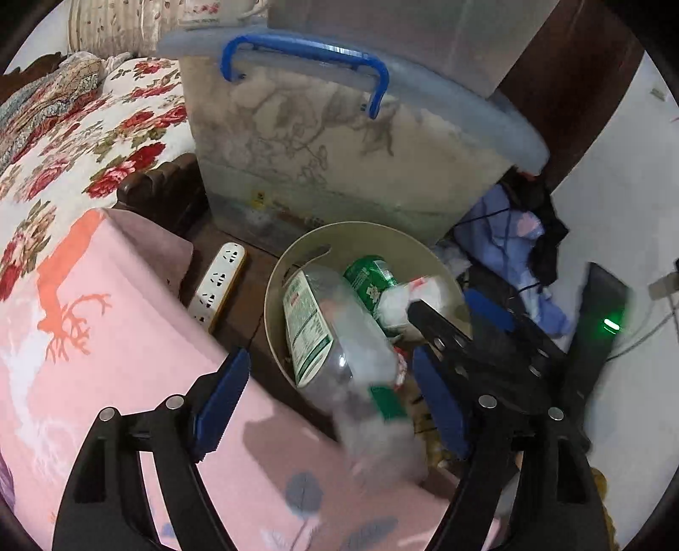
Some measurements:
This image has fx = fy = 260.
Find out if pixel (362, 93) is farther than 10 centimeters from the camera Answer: yes
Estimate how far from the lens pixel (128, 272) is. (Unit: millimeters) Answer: It's 195 millimeters away.
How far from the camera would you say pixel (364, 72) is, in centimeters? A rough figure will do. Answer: Depth: 14 centimeters.
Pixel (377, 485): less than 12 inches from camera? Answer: yes
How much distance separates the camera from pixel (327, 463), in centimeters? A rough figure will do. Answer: About 15 centimeters from the camera.
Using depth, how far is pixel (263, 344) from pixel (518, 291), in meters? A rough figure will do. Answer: It comes to 0.62 meters.
